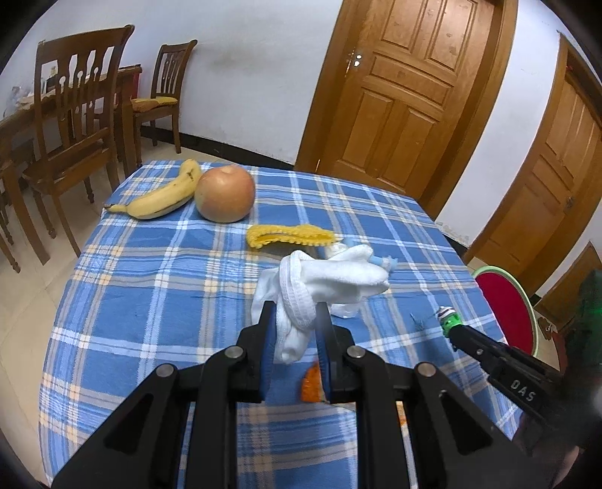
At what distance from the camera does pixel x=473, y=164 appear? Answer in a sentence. Pixel x=473, y=164 has a depth from the camera of 0.982 m.
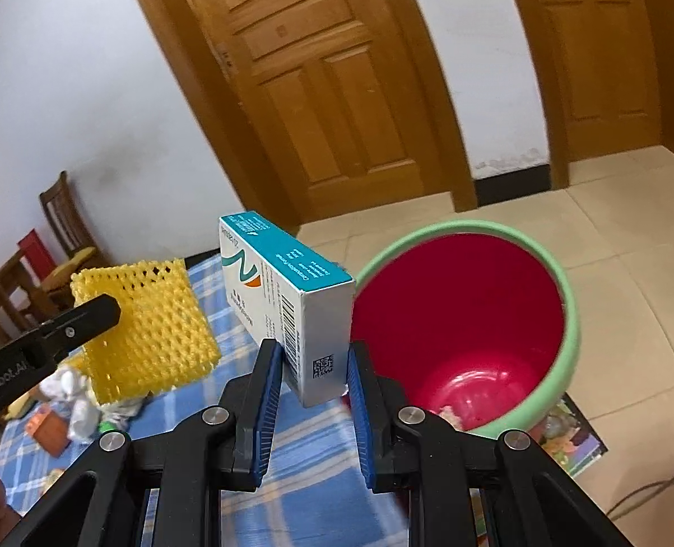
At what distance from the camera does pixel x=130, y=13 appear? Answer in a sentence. Pixel x=130, y=13 has a depth from the camera of 0.940 m.
